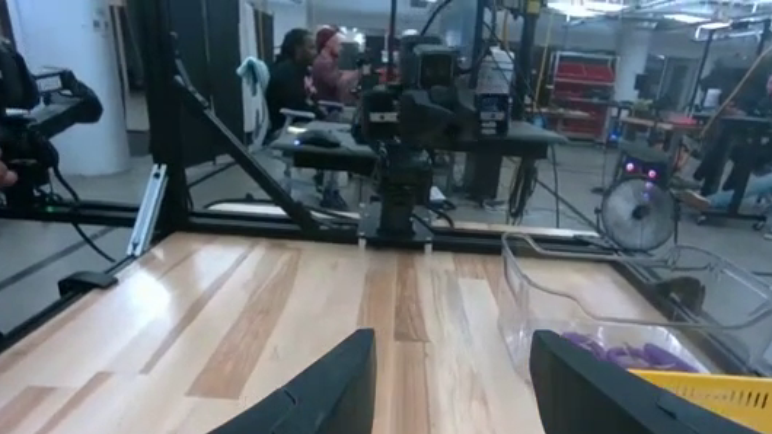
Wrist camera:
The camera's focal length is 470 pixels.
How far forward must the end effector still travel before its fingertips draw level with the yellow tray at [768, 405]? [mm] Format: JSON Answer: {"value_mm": 233}
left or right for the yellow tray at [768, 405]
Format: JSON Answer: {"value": "right"}
